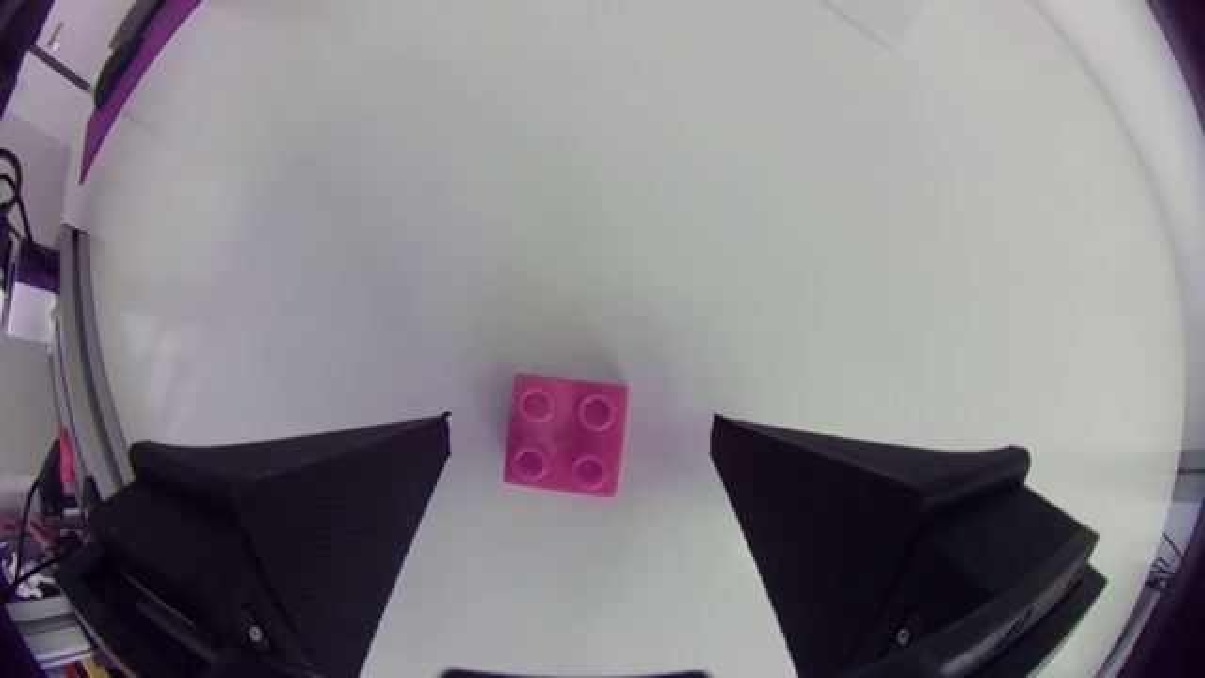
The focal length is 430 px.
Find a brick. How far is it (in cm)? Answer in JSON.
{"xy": [567, 434], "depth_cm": 11.3}
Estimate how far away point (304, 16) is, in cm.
18.1
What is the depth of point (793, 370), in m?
0.128
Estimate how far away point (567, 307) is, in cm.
13.7
